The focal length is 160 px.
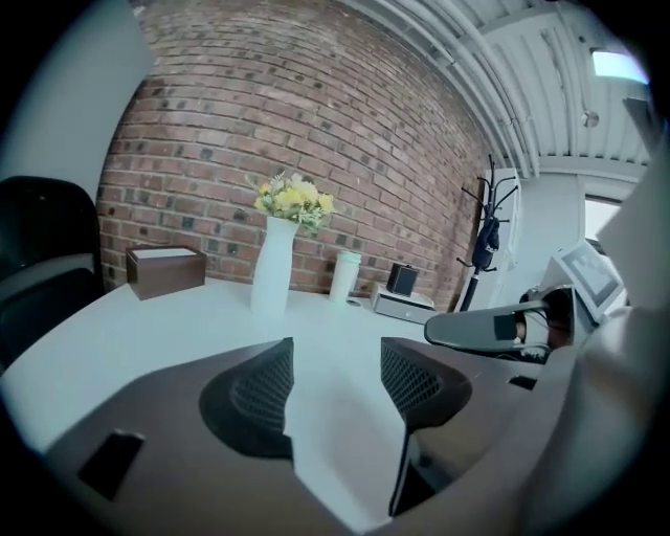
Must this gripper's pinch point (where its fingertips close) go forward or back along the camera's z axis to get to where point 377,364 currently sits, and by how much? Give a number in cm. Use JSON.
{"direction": "forward", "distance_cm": 20.3}

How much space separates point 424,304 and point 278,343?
65.3cm

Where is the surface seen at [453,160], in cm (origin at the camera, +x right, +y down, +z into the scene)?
(82.1, -72.9, 81.9)

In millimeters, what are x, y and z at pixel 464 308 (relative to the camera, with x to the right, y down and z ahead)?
(807, 266, 809)

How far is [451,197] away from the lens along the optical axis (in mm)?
877

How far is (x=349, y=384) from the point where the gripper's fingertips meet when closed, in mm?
213

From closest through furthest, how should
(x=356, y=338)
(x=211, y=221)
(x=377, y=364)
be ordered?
(x=377, y=364)
(x=356, y=338)
(x=211, y=221)

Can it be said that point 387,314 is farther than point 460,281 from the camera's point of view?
No

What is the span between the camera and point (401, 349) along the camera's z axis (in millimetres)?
76

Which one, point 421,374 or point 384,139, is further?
point 384,139

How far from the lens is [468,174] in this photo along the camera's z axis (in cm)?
92.1

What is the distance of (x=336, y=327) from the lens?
429mm

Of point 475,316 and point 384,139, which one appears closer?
point 475,316

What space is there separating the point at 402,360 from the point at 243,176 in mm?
617

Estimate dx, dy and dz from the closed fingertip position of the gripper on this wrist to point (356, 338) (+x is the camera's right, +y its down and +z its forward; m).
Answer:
(0.049, 0.141, 0.286)

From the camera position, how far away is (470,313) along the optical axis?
0.11 meters

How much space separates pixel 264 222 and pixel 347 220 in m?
0.32

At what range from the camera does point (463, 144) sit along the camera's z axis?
2.740 ft

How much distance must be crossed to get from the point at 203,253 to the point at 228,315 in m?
0.22

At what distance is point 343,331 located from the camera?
41.7 centimetres

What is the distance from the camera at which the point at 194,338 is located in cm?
22.4

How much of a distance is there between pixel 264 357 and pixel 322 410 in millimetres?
211

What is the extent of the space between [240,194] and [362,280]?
61.0cm

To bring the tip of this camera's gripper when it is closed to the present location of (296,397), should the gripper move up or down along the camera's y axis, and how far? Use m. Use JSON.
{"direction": "down", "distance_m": 0.148}

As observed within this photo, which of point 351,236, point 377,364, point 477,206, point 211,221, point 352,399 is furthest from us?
point 477,206

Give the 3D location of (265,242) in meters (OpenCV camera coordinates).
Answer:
(-0.164, -0.055, 0.352)

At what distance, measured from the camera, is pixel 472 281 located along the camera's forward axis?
0.79 meters
